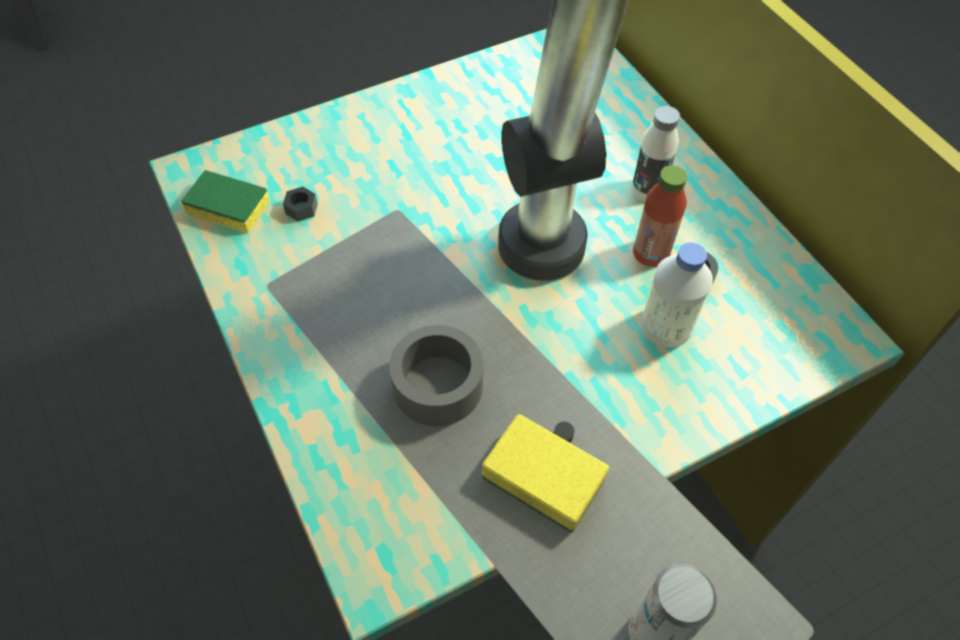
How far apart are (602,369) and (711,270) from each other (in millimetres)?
194

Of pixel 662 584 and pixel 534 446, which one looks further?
pixel 534 446

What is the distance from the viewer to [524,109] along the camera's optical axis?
1203 millimetres

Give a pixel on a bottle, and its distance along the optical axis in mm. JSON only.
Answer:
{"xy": [655, 151], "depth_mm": 1030}

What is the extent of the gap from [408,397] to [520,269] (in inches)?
9.27

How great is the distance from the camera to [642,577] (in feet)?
2.713

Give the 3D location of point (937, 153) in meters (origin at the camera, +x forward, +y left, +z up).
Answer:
(0.847, -0.466, 0.170)

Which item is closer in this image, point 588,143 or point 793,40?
point 588,143

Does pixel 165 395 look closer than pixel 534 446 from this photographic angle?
No

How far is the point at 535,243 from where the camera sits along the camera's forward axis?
1007mm

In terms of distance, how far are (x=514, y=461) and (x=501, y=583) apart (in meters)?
0.727

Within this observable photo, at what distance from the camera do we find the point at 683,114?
1.215 meters

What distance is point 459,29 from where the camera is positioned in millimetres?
2386

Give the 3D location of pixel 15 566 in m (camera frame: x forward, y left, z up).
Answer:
(1.513, 0.845, -0.449)

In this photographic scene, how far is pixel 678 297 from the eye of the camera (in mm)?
899

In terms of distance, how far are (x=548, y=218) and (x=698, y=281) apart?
18.7 centimetres

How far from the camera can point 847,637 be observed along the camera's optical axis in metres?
1.461

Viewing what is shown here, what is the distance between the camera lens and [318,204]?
43.17 inches
